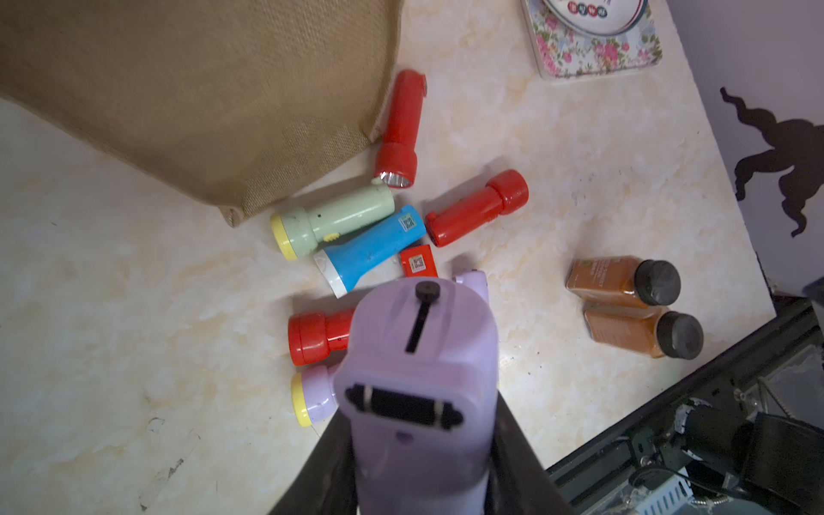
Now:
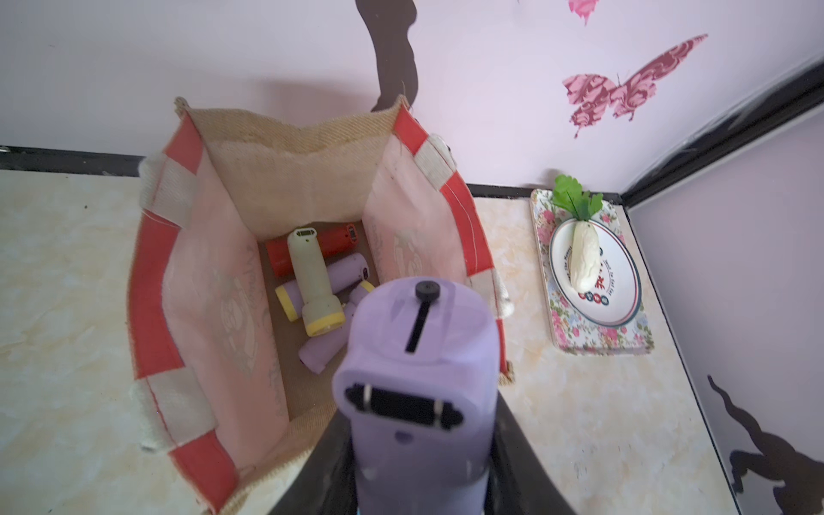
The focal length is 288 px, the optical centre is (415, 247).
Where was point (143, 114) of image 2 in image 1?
out of view
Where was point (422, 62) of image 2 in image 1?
out of view
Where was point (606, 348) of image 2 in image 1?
[604, 70]
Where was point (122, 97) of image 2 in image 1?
out of view
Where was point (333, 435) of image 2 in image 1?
on the gripper
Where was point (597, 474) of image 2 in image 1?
[597, 199]
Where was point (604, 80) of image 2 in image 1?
out of view
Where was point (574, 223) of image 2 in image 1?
out of view
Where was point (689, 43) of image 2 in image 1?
out of view
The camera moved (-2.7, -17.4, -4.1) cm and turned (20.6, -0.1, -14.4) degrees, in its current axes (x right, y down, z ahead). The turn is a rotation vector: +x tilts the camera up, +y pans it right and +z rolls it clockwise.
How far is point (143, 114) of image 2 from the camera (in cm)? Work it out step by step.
Match in image 1: out of view, so can't triangulate
Depth ≈ 36.4 cm
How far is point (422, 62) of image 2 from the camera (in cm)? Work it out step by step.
Match in image 1: out of view, so can't triangulate
Depth ≈ 36.4 cm
